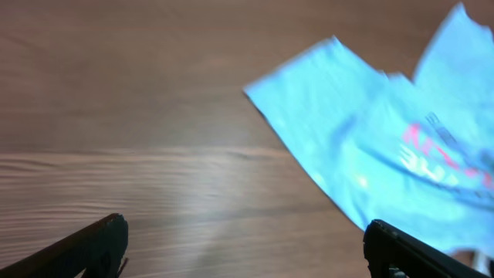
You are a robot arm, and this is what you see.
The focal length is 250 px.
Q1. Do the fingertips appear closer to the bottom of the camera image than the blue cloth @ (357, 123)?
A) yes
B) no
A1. A

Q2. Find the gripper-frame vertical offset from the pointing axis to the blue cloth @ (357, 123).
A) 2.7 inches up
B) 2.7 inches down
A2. B

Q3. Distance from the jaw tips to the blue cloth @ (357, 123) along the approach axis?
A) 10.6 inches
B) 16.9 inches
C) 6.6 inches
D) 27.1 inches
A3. A

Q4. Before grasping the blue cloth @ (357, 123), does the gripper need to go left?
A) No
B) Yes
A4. A

